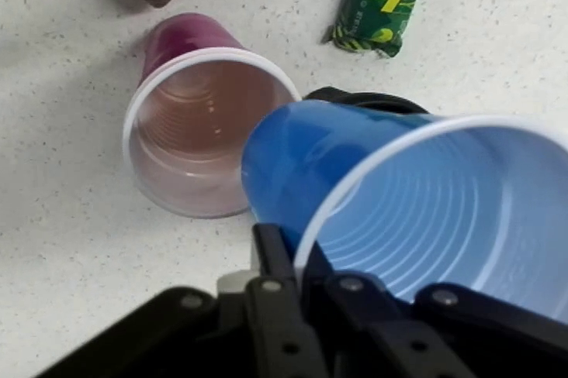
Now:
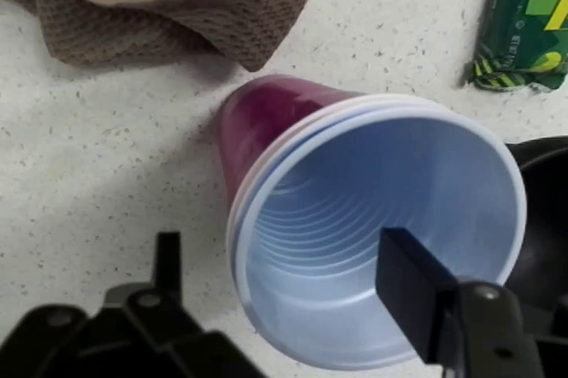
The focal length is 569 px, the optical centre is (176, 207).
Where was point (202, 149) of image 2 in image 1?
[119, 60]
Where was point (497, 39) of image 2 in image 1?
[348, 11]
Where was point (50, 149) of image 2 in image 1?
[0, 42]
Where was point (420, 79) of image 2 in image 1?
[293, 32]
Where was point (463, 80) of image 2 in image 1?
[326, 39]
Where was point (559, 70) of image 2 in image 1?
[393, 43]
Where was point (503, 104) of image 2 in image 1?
[355, 62]
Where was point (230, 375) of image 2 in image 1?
on the gripper
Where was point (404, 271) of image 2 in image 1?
on the gripper
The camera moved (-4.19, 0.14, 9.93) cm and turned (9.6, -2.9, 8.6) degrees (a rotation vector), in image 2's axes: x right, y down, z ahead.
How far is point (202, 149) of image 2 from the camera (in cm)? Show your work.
In image 1: (119, 60)
Lens distortion: small
Corrected for the turn = (119, 60) rotated by (-9.6, 2.9, -8.6) degrees = (135, 166)
Shift in x = 135 - 202 = -67 px
Pixels from centre = 135 - 176 = -41 px
Depth = (focal length * move right - pixels from centre * move ahead) / shift = (569 * (-4.19) - (-41) * 9.93) / (-67) = (-2384.11 - (-407.13)) / (-67) = -1976.98 / (-67) = 29.5 cm
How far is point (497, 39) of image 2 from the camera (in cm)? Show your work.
In image 1: (348, 11)
Lens distortion: small
Corrected for the turn = (348, 11) rotated by (-9.6, 2.9, -8.6) degrees = (348, 86)
Shift in x = 348 - 497 = -149 px
Pixels from centre = 348 - 176 = 172 px
Depth = (focal length * move right - pixels from centre * move ahead) / shift = (569 * (-4.19) - 172 * 9.93) / (-149) = (-2384.11 - 1707.96) / (-149) = -4092.07 / (-149) = 27.5 cm
